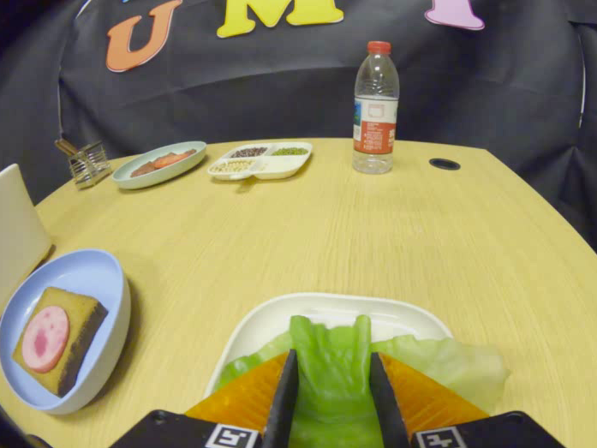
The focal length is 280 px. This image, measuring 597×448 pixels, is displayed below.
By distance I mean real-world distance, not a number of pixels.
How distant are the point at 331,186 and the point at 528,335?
327mm

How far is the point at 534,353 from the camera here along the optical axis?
124mm

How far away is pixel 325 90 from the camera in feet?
2.192

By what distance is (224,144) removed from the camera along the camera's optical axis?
0.680 meters

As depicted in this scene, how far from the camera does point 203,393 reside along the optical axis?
14.7 centimetres

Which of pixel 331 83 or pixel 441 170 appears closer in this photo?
pixel 441 170

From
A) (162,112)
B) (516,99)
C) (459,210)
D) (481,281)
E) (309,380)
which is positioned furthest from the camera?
(162,112)

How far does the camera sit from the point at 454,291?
0.198 m

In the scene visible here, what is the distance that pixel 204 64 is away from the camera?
661mm

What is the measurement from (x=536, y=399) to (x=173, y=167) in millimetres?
606

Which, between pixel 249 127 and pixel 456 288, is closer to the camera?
pixel 456 288

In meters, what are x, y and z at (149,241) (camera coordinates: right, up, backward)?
(-0.197, -0.022, -0.322)

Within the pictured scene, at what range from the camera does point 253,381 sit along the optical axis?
10.5 centimetres

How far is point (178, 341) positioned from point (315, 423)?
0.449ft

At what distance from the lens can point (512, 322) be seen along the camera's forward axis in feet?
0.508

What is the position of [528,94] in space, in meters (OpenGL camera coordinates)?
(0.626, 0.461, -0.492)

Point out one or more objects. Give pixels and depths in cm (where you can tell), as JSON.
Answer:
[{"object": "white tray", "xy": [328, 309], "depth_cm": 18.8}, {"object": "small metal rack", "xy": [87, 162]}, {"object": "leafy greens", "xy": [331, 411], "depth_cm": 10.6}, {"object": "pale blue bowl", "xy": [95, 273]}, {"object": "water bottle", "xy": [375, 108]}, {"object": "divided white dish", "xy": [261, 160], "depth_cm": 47.8}]

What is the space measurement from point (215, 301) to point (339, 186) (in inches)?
10.00
